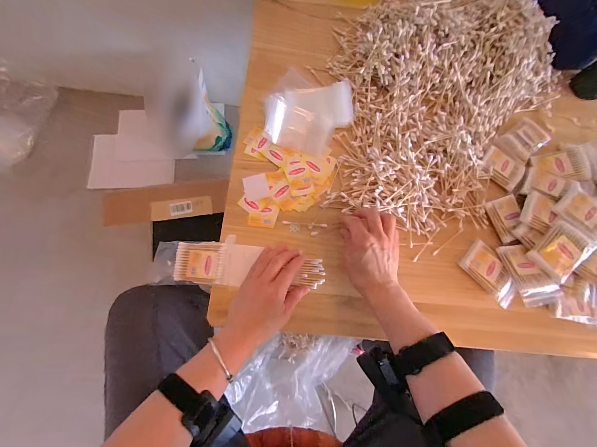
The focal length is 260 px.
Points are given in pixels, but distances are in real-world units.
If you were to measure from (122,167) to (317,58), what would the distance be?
1.42 meters

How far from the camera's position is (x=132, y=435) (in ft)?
0.80

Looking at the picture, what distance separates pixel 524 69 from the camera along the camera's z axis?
489 mm

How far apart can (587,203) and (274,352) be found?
0.90 m

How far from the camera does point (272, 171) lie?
1.504ft

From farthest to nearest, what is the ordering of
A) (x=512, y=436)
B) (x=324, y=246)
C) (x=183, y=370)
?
(x=324, y=246), (x=183, y=370), (x=512, y=436)

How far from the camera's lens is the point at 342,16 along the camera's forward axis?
21.45 inches

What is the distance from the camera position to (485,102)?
499mm

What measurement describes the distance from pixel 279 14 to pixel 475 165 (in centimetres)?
48.3

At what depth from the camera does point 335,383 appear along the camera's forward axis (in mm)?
917

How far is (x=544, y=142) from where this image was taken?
1.649 ft

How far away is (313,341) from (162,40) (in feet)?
4.94

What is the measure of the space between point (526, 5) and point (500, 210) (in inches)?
15.24

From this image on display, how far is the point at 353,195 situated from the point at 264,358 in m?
0.66

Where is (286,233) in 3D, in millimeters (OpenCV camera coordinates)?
(-20, 17, 435)

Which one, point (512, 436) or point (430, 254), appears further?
point (430, 254)

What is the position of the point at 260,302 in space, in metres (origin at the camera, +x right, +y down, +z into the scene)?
(-0.053, 0.108, 0.354)

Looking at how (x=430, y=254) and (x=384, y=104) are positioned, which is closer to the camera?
(x=430, y=254)

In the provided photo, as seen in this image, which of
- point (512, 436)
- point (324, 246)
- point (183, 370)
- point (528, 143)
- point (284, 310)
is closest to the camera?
point (512, 436)

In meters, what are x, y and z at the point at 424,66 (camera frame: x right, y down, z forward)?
(0.235, -0.293, 0.484)

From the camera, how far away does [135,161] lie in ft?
5.01

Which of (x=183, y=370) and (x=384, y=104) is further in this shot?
(x=384, y=104)

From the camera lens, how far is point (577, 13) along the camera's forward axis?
0.55 m
